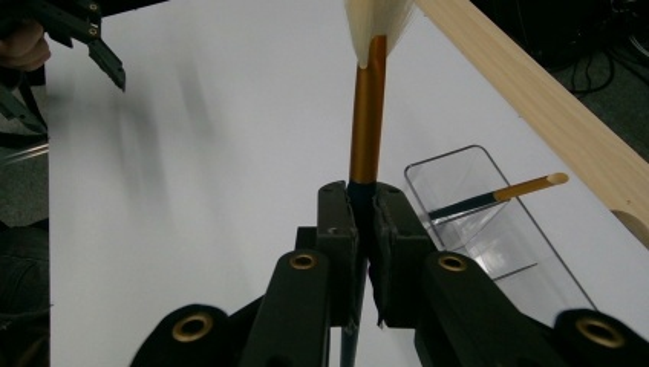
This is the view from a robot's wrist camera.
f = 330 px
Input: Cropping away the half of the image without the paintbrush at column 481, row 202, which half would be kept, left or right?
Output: Right
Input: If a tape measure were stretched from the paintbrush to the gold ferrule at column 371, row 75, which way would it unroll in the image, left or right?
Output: Left
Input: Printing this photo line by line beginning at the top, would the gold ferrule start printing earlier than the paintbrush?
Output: Yes
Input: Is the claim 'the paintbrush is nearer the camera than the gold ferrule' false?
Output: Yes
